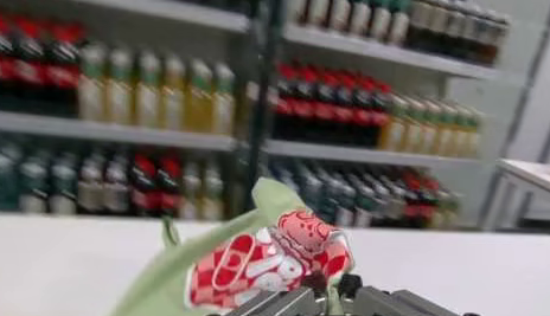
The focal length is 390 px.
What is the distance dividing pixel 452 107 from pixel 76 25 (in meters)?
1.321

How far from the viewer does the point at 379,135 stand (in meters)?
1.410

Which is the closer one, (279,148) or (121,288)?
(121,288)

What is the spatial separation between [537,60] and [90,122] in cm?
147.3

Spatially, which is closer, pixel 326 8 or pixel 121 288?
pixel 121 288

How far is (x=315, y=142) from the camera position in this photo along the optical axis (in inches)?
52.20

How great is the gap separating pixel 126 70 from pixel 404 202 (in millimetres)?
1048

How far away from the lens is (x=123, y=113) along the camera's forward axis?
116.8 cm

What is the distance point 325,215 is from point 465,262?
830 millimetres

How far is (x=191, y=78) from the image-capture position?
1220 millimetres

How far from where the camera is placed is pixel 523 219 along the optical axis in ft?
8.072

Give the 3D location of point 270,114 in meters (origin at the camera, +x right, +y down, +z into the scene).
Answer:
(-0.009, -0.127, 1.173)

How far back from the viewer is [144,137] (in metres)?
1.173

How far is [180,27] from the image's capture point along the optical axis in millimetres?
1421

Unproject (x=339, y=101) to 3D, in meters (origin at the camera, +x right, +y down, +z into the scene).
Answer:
(0.221, -0.190, 1.324)

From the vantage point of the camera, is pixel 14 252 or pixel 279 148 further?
pixel 279 148

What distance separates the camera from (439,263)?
0.548 metres

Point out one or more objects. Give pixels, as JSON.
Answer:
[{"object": "green cloth", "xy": [229, 283]}]
